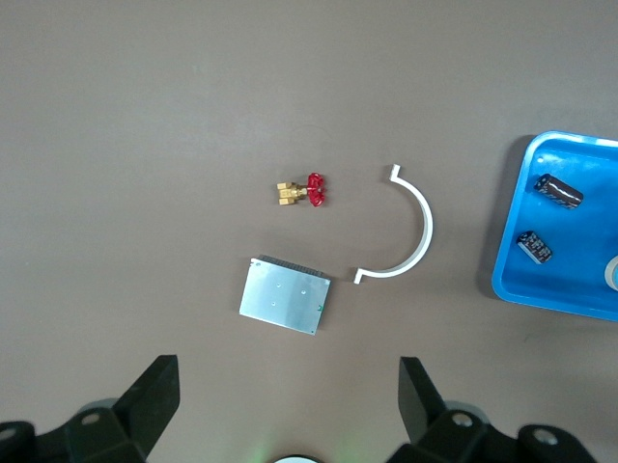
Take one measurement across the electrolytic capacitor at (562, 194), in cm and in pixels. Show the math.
True span ≈ 6.9 cm
Endpoints: (538, 179), (579, 204)
Span in the image = √((579 - 538)² + (204 - 179)²) = 48 px
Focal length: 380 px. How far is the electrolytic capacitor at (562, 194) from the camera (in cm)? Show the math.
Distance from the camera = focal length × true span / span in the image = 380 × 6.9 / 48 = 54.6 cm
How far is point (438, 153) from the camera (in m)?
0.581
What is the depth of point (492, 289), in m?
0.612
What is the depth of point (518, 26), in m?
0.542
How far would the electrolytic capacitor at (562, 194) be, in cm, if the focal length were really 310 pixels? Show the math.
Distance from the camera = focal length × true span / span in the image = 310 × 6.9 / 48 = 44.6 cm
